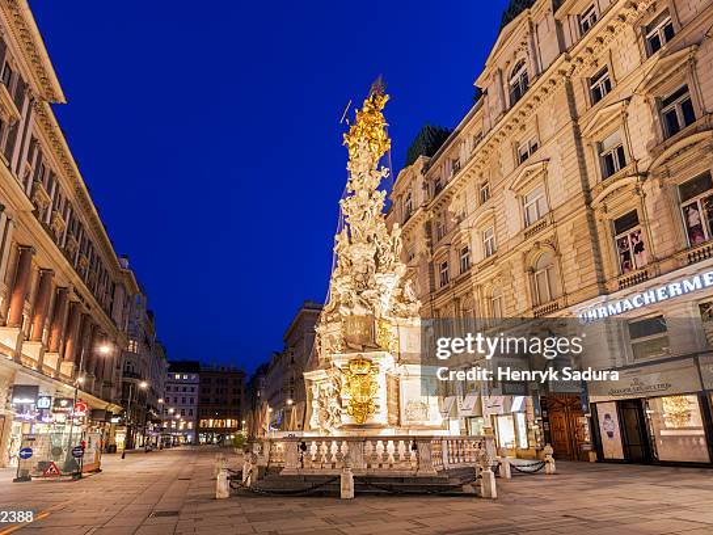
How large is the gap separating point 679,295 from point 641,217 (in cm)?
430

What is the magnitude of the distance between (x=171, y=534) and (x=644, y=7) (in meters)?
28.4

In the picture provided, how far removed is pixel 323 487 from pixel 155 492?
6.29 meters

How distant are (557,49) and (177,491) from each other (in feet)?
98.7

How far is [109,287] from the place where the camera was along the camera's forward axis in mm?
61225

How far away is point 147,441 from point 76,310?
43.0 m

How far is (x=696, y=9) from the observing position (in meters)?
21.0

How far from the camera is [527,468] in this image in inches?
806

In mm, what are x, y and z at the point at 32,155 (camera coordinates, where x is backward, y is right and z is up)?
(-31370, -21005, 7256)

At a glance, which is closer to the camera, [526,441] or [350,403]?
[350,403]

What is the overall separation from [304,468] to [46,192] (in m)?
31.6

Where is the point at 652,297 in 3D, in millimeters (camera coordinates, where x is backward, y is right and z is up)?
(-21317, 12742, -1272)

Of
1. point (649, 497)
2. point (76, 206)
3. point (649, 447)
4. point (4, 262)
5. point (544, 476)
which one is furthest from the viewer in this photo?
point (76, 206)

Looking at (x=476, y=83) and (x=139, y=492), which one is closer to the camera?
(x=139, y=492)

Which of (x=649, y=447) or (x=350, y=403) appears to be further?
(x=649, y=447)

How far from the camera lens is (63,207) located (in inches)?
1590

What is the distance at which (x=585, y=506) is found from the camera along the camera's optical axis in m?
10.3

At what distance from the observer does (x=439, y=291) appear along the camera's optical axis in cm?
4156

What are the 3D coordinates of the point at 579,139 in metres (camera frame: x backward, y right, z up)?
(-27.09, 12.27, 7.02)

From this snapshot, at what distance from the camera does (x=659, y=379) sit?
20754mm

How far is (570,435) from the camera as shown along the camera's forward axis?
1008 inches

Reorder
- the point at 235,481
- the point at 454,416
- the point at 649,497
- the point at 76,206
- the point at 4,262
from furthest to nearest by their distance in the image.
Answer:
1. the point at 76,206
2. the point at 454,416
3. the point at 4,262
4. the point at 235,481
5. the point at 649,497

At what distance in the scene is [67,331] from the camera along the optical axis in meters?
41.8
